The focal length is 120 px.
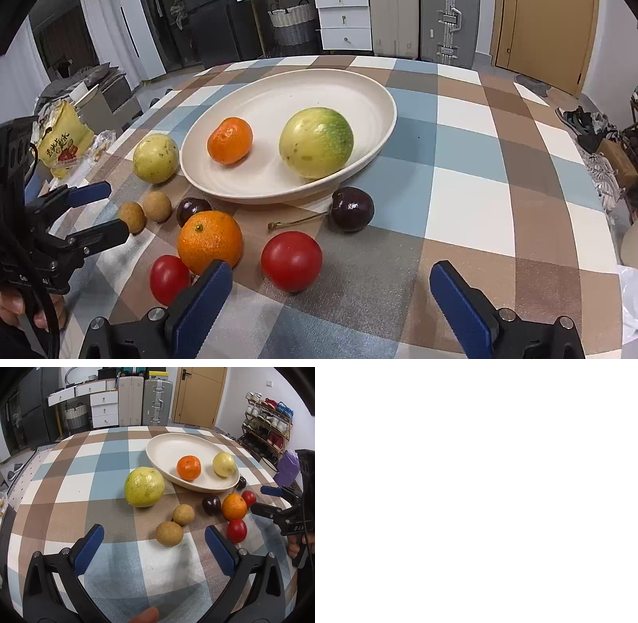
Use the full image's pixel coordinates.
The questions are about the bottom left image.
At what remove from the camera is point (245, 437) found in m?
1.229

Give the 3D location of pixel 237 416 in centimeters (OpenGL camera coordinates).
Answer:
(141.8, 124.5, -138.2)

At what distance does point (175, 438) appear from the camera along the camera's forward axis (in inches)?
11.25

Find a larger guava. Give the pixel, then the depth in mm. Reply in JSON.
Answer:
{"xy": [144, 486], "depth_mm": 130}

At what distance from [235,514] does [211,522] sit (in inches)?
1.45

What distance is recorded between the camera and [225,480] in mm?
210

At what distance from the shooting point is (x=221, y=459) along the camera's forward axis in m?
0.191

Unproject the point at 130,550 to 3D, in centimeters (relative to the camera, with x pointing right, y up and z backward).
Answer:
(-2.6, -6.6, -12.0)

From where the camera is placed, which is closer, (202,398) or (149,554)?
(149,554)

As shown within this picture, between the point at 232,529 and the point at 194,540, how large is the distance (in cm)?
5.1

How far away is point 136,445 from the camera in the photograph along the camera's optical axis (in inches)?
10.84

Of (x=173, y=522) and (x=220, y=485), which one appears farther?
(x=220, y=485)

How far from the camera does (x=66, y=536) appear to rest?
11.6 cm

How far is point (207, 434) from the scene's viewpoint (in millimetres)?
399

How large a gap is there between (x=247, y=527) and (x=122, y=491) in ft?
0.685

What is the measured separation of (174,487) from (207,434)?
13.39 inches

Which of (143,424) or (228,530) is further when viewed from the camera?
(143,424)

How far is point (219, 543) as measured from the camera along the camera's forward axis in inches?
2.98
